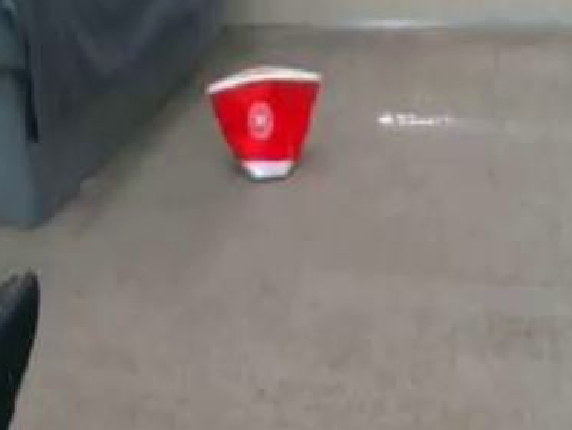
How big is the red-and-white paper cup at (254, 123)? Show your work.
True span ≈ 12.2 cm
Edge pixels: (220, 123), (310, 123)
Span in the image = 310 − 220 = 90 px
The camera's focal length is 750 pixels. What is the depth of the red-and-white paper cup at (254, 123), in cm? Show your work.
Depth = focal length × true span ÷ span in the image = 750 × 12.2 ÷ 90 = 101.7 cm
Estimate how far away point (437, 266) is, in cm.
81.3
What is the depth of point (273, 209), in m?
0.935
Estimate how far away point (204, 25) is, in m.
1.359
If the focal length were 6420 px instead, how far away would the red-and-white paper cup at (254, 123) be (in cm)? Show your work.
Depth = focal length × true span ÷ span in the image = 6420 × 12.2 ÷ 90 = 870.3 cm
